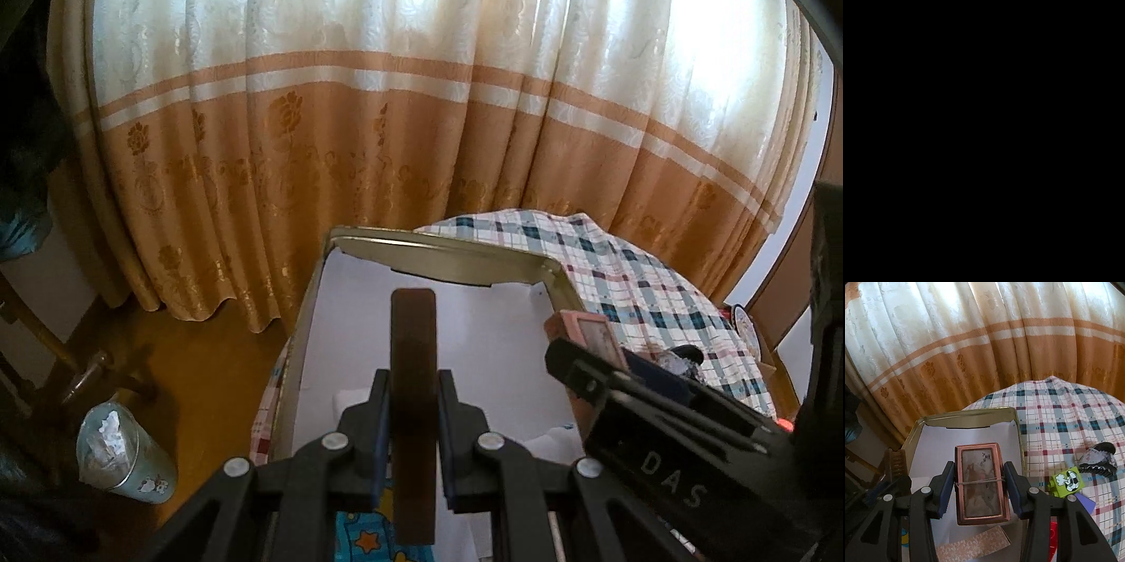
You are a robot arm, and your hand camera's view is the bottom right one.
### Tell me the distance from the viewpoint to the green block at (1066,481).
about 0.128 meters

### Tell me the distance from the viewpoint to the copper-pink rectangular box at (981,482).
about 0.101 meters

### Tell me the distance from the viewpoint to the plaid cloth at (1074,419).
about 0.222 meters

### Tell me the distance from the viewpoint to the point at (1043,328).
about 0.336 meters

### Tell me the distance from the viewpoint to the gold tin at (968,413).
about 0.245 meters

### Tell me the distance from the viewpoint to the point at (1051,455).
about 0.190 meters

